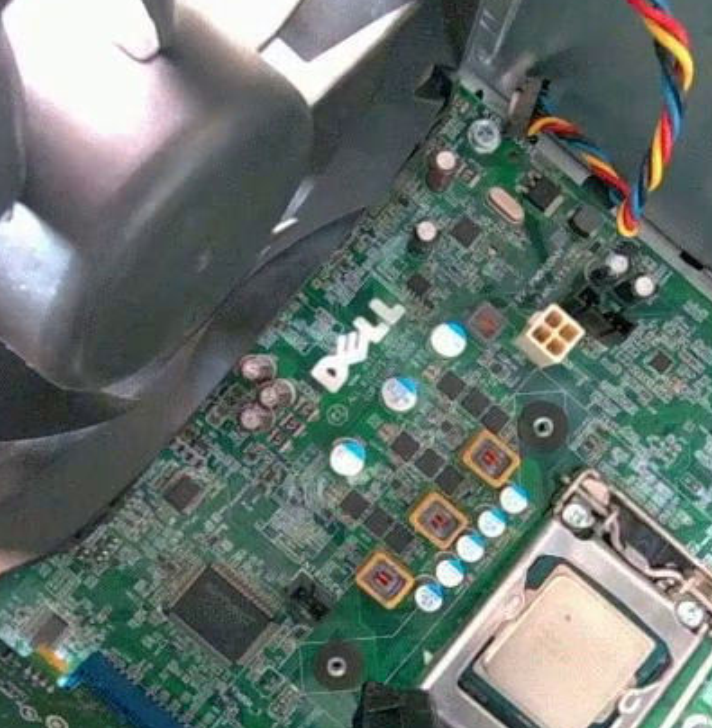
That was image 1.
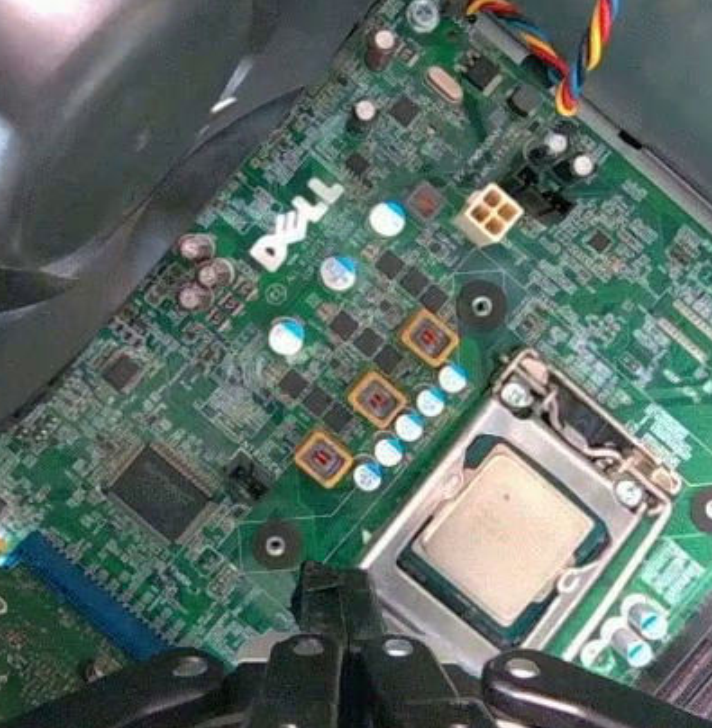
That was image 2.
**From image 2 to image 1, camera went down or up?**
Up

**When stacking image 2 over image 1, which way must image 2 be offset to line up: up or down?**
Down

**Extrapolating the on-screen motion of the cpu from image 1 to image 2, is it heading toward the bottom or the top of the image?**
The top

